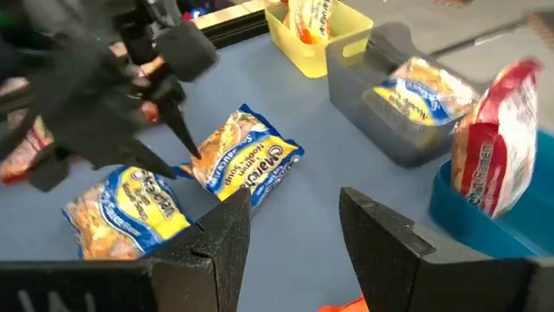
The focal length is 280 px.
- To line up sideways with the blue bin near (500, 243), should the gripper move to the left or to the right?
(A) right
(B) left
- A
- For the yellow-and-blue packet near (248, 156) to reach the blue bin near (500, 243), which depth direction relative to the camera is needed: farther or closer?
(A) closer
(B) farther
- A
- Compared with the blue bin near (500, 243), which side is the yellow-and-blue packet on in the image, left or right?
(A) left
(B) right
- A
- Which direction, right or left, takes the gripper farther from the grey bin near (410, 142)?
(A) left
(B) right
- A
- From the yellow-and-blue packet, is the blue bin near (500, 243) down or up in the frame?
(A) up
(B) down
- B
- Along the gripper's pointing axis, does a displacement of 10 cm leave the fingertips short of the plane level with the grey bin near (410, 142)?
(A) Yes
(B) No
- A
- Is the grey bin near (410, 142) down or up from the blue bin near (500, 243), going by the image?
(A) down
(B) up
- B
